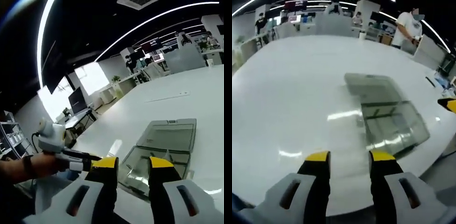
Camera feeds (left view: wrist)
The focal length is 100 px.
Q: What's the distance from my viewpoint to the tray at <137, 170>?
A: 9.4 in.
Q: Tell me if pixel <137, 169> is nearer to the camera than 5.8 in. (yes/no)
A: No.
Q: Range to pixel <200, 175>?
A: 4.4 in.
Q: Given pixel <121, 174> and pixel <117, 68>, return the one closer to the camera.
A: Pixel <121, 174>.
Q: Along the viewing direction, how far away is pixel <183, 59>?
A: 31.8 in.
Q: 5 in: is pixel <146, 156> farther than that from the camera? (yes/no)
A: Yes.
